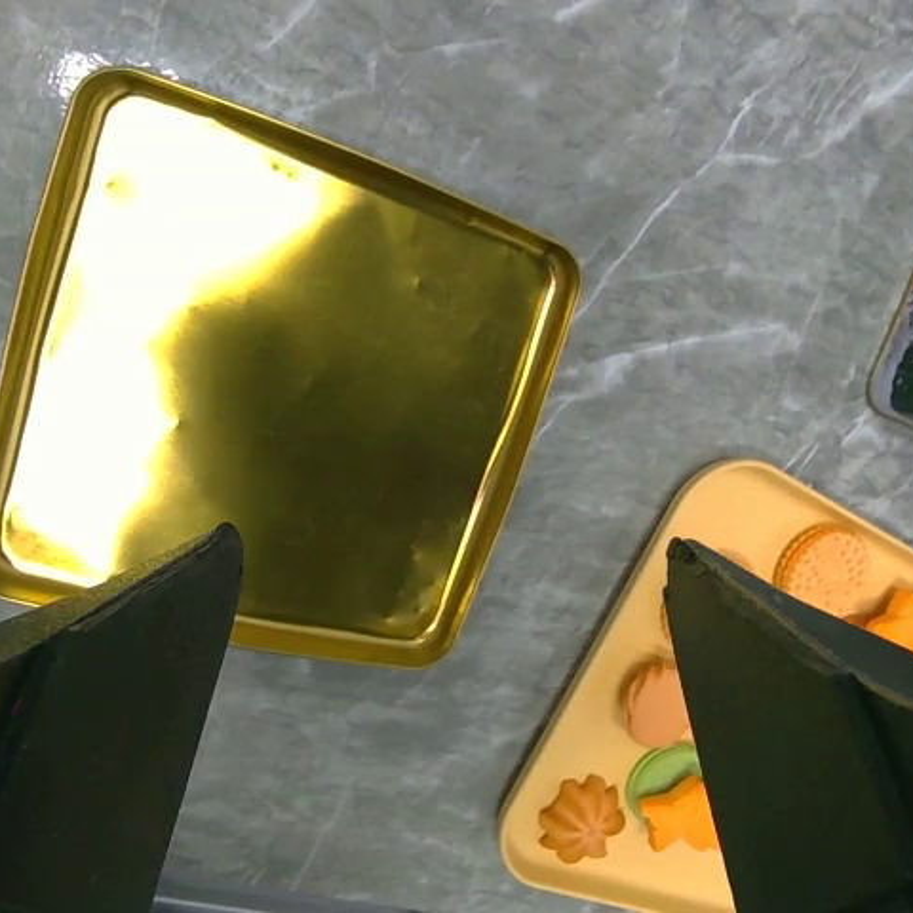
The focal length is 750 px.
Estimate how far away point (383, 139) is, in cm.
25.8
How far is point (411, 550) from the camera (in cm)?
29.5
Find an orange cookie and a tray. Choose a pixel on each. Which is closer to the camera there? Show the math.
Orange cookie: at (822, 562), depth ≈ 34.4 cm
Tray: at (274, 337), depth ≈ 26.1 cm
Depths: 26.1 < 34.4
Closer: tray
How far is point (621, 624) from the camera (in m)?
0.329
